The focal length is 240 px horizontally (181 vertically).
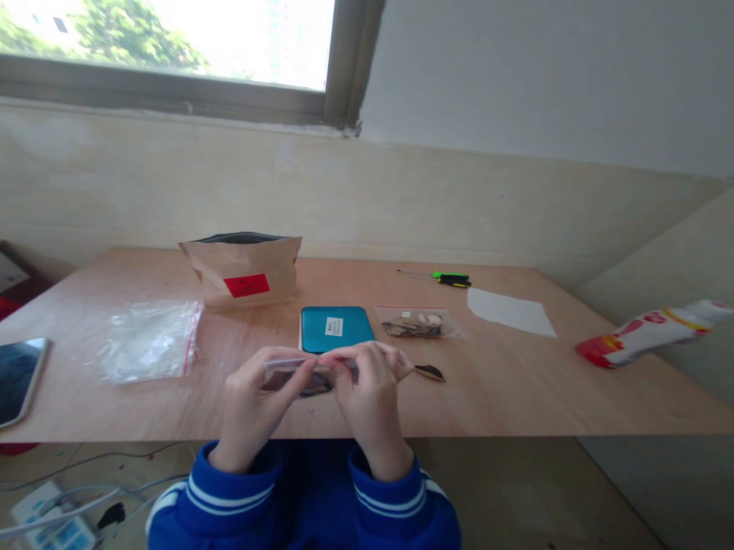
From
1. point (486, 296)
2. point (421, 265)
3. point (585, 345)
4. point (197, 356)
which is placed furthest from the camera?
point (421, 265)

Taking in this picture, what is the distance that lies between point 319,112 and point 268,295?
462mm

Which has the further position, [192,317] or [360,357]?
[192,317]

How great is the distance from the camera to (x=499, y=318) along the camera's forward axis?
60.1cm

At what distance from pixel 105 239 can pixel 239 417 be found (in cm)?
72.9

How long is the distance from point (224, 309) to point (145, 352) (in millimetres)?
159

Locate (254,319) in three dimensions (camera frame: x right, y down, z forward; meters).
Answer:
(-0.220, 0.116, 0.450)

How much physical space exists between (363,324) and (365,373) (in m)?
0.24

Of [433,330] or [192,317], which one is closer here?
[192,317]

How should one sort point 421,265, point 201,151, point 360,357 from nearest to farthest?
1. point 360,357
2. point 201,151
3. point 421,265

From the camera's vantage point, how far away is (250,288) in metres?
0.40

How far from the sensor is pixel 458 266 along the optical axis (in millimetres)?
782

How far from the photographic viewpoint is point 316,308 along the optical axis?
1.541 feet

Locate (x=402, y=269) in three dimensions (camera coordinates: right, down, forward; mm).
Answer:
(94, -21, 709)

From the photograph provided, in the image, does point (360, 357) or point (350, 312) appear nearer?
point (360, 357)

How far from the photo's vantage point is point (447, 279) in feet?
2.28

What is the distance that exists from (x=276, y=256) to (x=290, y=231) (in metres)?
0.25

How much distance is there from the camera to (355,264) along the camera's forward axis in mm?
692

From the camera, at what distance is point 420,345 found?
1.571ft

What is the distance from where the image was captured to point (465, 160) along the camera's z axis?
1.826 ft

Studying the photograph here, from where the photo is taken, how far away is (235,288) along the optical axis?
38.2 centimetres

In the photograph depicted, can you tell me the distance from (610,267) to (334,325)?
0.91 meters

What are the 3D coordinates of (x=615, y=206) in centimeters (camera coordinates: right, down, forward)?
(58.7, -22.1, 70.3)
